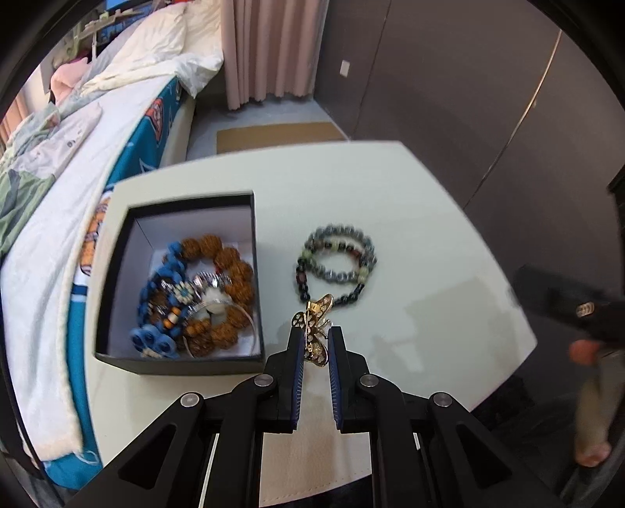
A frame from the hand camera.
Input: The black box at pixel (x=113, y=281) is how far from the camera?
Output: 12.0 cm
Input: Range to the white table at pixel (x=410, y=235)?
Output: 24.0 cm
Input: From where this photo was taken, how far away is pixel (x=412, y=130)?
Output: 72.7 cm
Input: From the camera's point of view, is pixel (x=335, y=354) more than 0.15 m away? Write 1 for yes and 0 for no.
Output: 0
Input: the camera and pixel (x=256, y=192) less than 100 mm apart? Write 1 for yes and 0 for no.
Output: 0
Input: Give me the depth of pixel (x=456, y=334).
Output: 18.6 cm
